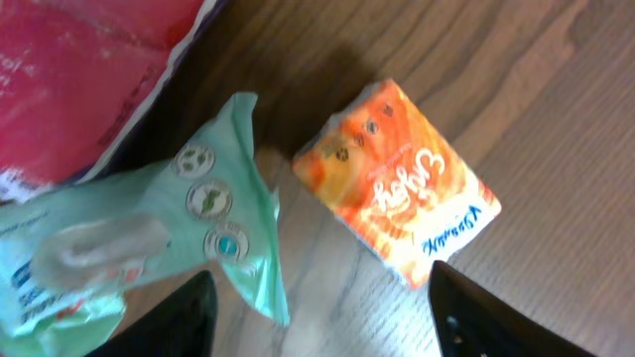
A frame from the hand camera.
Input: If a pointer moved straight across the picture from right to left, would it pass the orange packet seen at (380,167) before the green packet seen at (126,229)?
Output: yes
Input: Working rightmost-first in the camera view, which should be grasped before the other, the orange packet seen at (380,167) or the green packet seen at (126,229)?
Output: the orange packet
